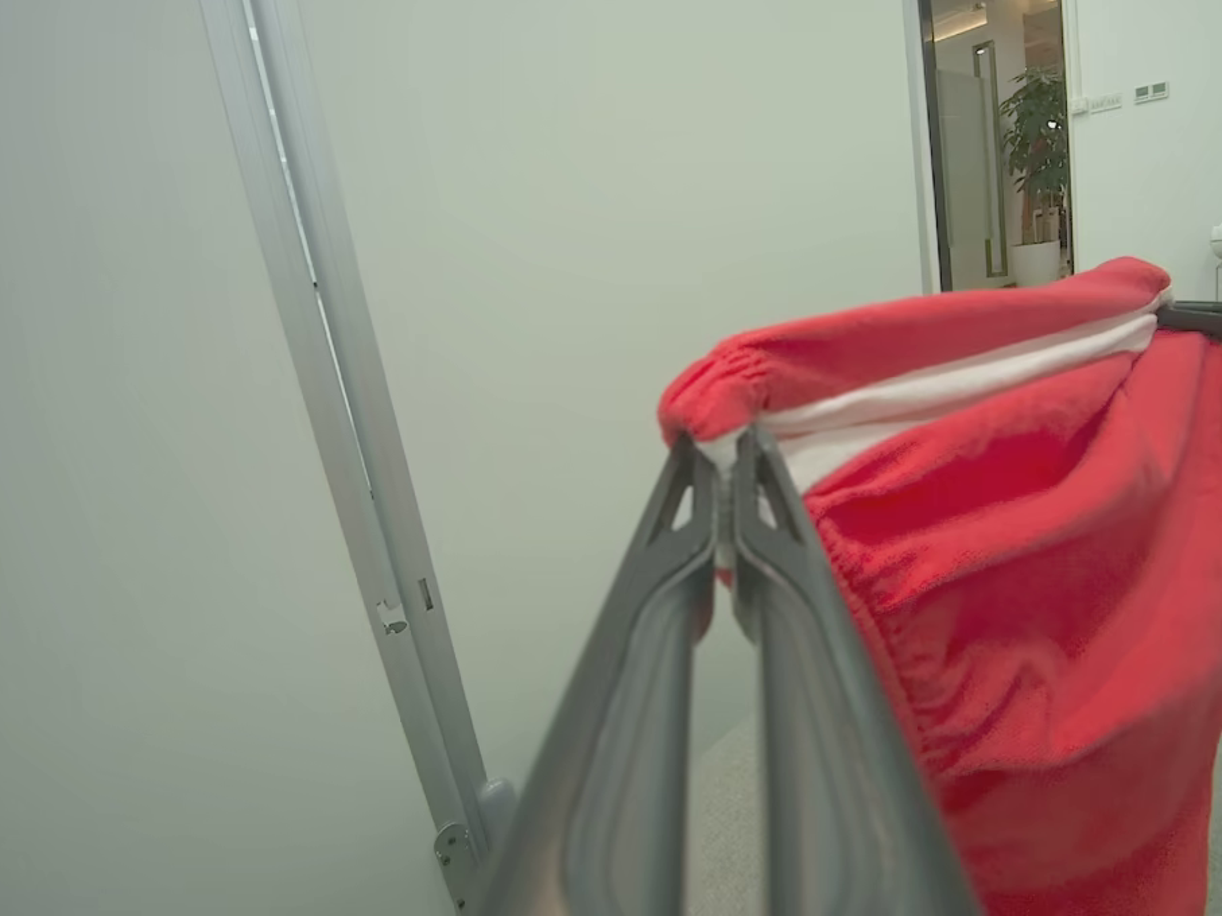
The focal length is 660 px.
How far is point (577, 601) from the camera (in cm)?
79.9
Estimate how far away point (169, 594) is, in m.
0.526
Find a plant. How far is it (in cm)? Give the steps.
Position in the image: (1034, 139)
Edge pixels: (1030, 69), (1039, 241)
Size in pixels = √((1039 − 1030)² + (241 − 69)²) = 172 px
True size ≈ 107.0 cm
Distance from the camera = focal length × true size ÷ size in pixels = 660 × 107.0 ÷ 172 = 410.6 cm
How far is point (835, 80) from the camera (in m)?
1.055
